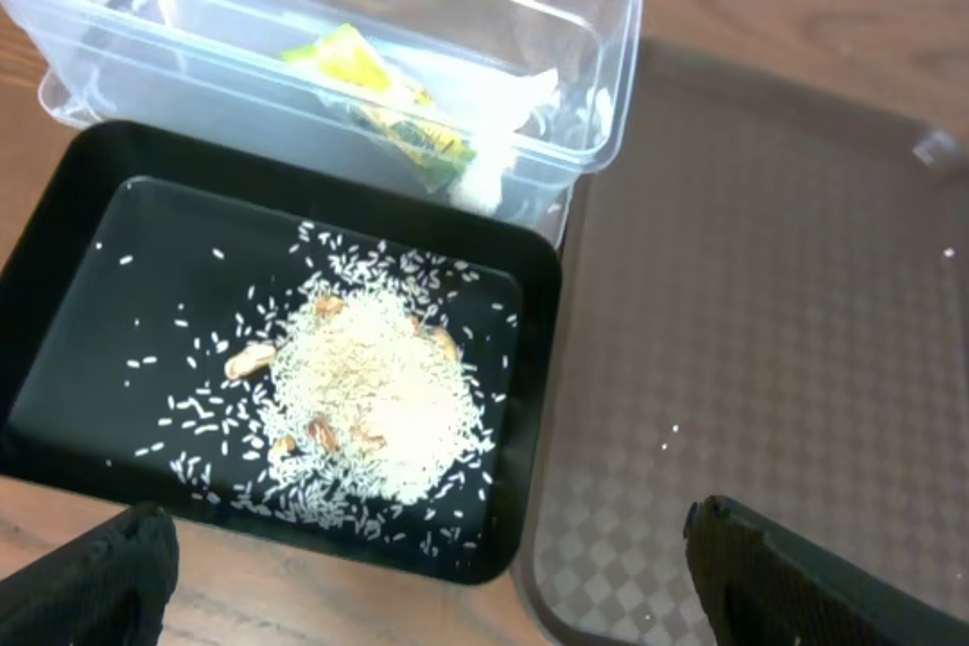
Question: Which side of the fingers is the black tray located at (47, 410) on, and how far over (mm)? Answer in JSON. Count left as positive.
Answer: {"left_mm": 194}

Question: how far forward must the claw go to be level with the black tray located at (47, 410)
I need it in mm. Answer in JSON.
Answer: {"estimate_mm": 175}

